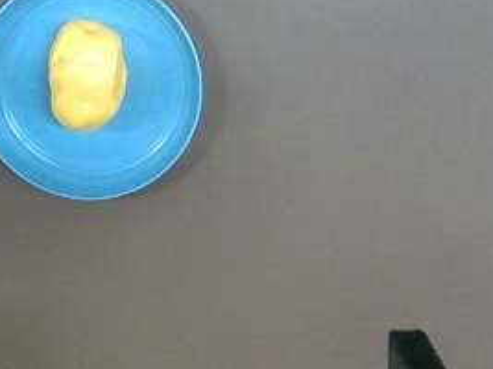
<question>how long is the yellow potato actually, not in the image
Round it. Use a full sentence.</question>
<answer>The true length of the yellow potato, not its pixel size, is 9 cm.</answer>
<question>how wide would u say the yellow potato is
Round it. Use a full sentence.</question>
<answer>In reality, the yellow potato is 6 cm wide.</answer>
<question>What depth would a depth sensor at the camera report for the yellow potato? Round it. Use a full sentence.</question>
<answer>Measured from the camera, the yellow potato is 58 cm away.</answer>
